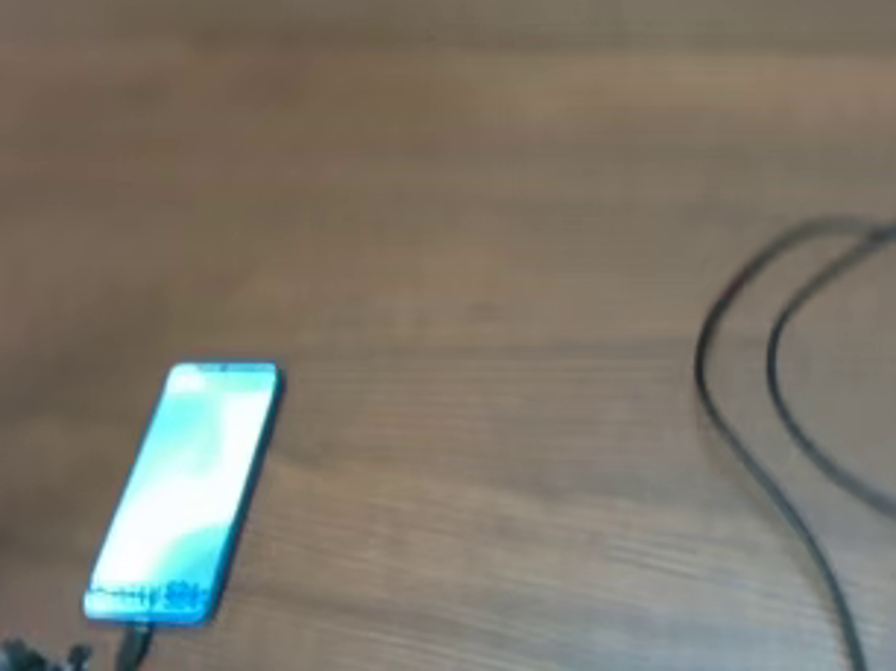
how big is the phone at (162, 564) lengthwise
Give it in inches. Around 6 in, longest side.
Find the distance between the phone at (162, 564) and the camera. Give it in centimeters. About 51 cm from the camera.
